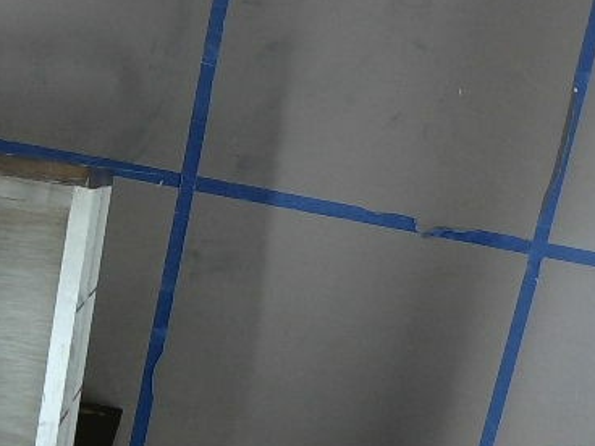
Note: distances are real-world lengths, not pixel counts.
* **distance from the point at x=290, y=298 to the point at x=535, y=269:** 0.17 metres
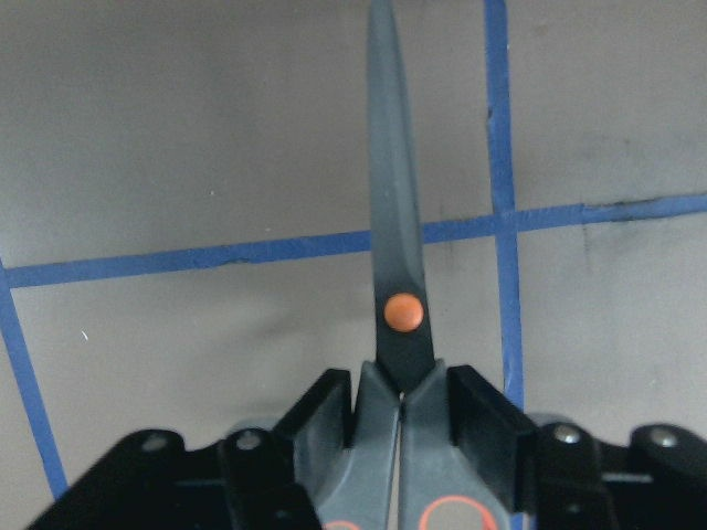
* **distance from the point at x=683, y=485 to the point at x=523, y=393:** 0.17 metres
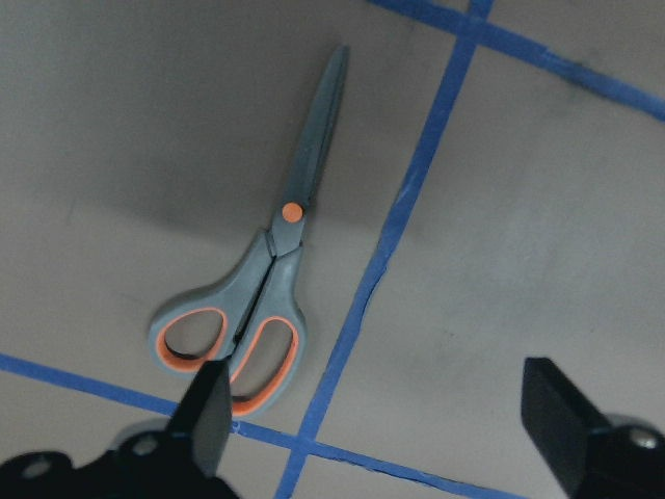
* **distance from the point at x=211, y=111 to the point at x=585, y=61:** 0.18 metres
